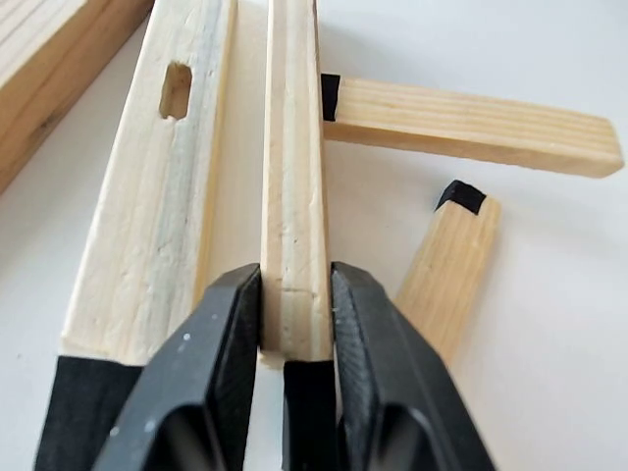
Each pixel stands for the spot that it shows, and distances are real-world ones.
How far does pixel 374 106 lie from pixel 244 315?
0.103m

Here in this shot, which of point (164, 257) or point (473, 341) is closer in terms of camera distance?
point (164, 257)

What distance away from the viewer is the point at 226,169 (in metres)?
0.115

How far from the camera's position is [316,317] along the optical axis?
0.284ft

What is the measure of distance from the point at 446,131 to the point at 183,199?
10.8cm

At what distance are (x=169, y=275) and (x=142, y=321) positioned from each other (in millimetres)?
15

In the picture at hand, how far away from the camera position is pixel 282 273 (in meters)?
0.091

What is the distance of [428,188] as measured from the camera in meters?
0.152

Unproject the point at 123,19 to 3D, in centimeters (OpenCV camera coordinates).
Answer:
(-9.1, -11.7, 14.7)

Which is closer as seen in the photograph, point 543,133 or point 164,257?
point 164,257

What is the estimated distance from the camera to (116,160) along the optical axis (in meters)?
0.103

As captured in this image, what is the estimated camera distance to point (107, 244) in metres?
0.093

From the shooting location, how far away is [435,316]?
120 millimetres

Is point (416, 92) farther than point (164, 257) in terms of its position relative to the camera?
Yes

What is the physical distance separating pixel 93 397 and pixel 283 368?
0.050 meters

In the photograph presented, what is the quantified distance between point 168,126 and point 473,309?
145mm

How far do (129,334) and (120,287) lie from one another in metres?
0.014

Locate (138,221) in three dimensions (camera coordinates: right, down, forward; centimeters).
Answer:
(-5.5, -1.0, 9.7)

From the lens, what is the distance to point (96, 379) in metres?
0.079

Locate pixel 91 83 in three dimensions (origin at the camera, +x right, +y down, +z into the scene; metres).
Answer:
(-0.105, -0.082, 0.145)

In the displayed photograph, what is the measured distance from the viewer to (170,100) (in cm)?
12.2
